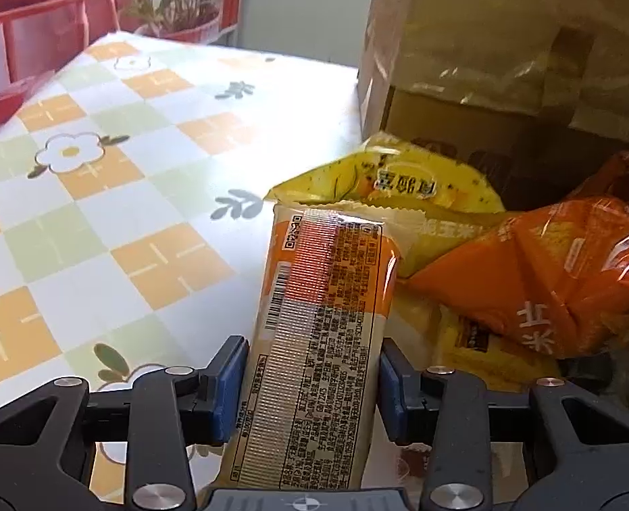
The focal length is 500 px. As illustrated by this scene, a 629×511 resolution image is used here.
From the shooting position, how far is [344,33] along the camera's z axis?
160.9 cm

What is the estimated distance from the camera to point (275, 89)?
1.521ft

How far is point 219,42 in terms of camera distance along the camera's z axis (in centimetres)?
136.0

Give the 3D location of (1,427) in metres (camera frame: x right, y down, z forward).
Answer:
(-0.056, 0.032, 0.075)

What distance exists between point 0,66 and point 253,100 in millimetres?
675

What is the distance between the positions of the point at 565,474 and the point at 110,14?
3.827 feet

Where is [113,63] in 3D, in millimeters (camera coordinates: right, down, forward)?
(-208, -195, 465)

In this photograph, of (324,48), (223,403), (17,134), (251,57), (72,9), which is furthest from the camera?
(324,48)

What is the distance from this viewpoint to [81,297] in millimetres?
256

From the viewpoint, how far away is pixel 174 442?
7.5cm

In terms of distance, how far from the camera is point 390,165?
0.260 meters

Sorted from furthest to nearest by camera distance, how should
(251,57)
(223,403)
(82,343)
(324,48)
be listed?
(324,48) → (251,57) → (82,343) → (223,403)

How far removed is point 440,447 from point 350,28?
1.721 metres

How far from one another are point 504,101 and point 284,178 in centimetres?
16.3

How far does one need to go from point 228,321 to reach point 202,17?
1208 mm

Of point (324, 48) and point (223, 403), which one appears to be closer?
point (223, 403)

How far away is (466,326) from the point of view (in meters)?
0.249

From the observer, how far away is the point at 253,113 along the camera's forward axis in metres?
0.422

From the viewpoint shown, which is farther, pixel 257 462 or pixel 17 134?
pixel 17 134

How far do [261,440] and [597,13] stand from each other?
0.296m

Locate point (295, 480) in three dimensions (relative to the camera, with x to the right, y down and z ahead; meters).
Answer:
(-0.004, 0.054, 0.113)

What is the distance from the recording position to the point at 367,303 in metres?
0.130
